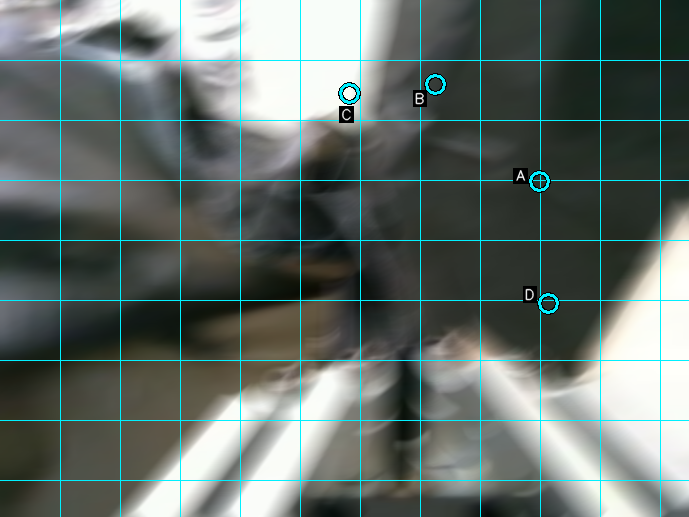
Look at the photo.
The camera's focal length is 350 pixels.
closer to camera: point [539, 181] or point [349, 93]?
Point [539, 181]
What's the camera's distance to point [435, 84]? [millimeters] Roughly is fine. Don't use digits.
Two hundred eighty millimetres
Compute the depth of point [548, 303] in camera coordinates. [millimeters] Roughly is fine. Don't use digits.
Three hundred millimetres
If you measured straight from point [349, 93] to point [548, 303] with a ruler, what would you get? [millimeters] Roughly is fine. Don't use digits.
Three hundred twenty-five millimetres
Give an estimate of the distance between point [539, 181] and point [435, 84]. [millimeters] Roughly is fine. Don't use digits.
One hundred millimetres
